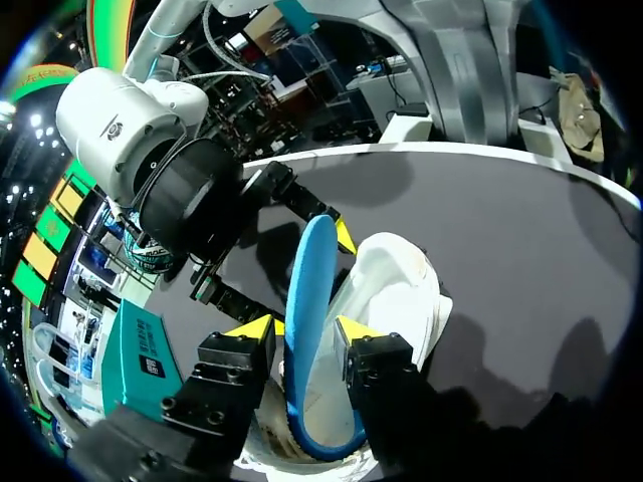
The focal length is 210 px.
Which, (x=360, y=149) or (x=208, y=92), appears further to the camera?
(x=208, y=92)

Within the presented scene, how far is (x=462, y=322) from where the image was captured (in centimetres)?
16.2

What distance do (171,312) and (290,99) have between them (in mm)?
3468

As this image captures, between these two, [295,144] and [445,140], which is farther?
[295,144]

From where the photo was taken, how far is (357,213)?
325 mm

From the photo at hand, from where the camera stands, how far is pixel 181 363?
34.0 cm

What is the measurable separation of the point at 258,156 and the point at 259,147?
5.89 inches

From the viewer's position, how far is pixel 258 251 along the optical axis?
40.2 centimetres

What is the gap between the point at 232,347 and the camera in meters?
0.074

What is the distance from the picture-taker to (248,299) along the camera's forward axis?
6.72 inches

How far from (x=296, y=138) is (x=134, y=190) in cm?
303.4

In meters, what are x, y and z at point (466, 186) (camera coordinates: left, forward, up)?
(-0.219, 0.240, 0.077)

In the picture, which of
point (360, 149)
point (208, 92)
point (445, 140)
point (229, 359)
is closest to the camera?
point (229, 359)

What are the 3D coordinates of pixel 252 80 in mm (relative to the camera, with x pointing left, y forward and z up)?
(741, 1981, 1934)

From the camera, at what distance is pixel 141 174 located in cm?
11.9

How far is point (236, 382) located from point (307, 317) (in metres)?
0.052

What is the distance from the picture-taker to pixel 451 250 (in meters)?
0.210

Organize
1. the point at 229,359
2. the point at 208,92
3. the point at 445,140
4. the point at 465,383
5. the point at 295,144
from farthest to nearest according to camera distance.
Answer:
the point at 295,144 > the point at 208,92 > the point at 445,140 > the point at 465,383 > the point at 229,359

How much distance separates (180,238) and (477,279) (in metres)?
0.259

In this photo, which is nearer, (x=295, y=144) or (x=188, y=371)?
(x=188, y=371)

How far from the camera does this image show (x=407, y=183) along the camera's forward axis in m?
0.305

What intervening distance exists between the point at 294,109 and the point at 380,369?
3.662 m

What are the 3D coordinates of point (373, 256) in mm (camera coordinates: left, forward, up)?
(-42, 145, -12)
